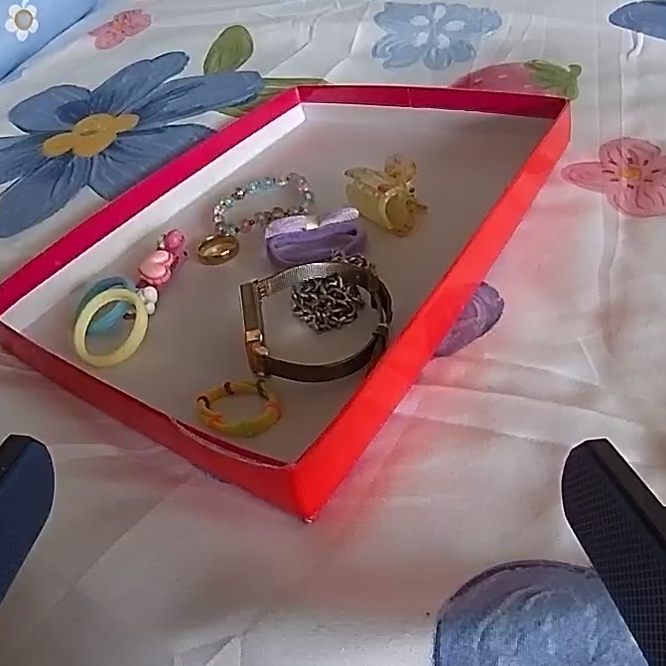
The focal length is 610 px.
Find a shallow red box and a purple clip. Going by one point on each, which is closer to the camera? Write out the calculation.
Shallow red box: at (316, 122), depth ≈ 44.4 cm
Purple clip: at (293, 239), depth ≈ 29.9 cm
Comparison: 29.9 < 44.4
Closer to the camera: purple clip
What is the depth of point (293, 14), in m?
0.562
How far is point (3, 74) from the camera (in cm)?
63.4
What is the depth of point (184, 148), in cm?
43.0
